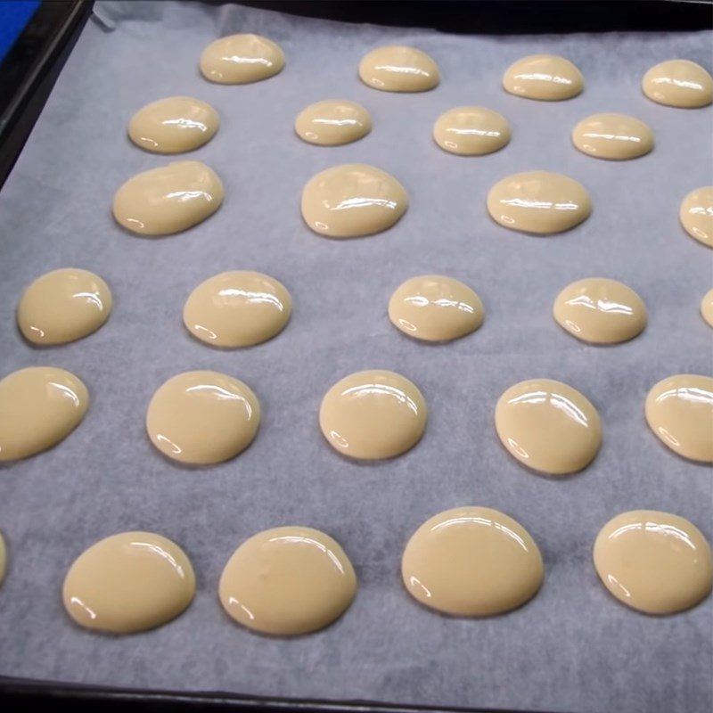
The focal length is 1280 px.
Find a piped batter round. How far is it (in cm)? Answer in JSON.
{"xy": [472, 562], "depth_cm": 40.0}
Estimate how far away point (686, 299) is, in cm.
48.9
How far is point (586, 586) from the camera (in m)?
0.401
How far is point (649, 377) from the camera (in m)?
0.461
